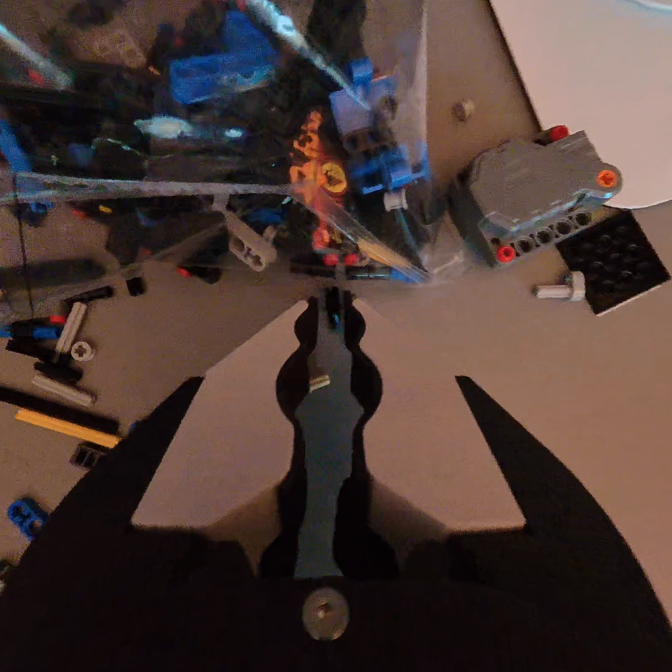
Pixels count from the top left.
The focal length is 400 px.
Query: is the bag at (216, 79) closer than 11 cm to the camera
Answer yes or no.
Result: yes
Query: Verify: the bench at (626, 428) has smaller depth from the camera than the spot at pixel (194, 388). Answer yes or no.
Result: no
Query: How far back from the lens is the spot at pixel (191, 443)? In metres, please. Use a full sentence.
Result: The distance between the lens and the spot at pixel (191, 443) is 0.076 m.
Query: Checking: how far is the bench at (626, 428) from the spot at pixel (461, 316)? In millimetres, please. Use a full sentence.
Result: Measured in 3D, the distance from the bench at (626, 428) to the spot at pixel (461, 316) is 74 mm.
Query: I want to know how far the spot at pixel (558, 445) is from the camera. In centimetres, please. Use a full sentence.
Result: Along the camera's viewing axis, the spot at pixel (558, 445) is 15.1 cm out.
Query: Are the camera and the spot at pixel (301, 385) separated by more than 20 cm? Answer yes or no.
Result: no
